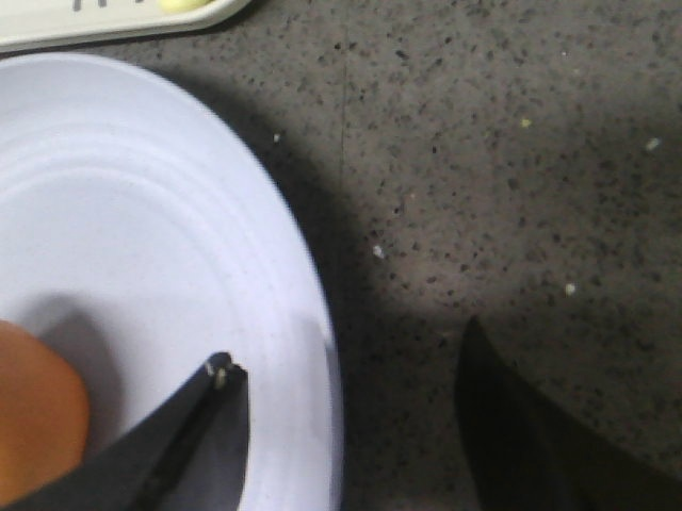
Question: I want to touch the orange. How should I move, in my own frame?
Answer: Left: 8.7 centimetres, down: 2.3 centimetres and forward: 2.8 centimetres.

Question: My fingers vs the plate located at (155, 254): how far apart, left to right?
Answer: Left: 6.6 centimetres.

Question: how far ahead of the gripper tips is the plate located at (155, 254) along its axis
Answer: About 6.8 centimetres.

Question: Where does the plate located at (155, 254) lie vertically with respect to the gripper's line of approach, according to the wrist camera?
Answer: Up: 0.4 centimetres.

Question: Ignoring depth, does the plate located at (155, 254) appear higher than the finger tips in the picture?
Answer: Yes.

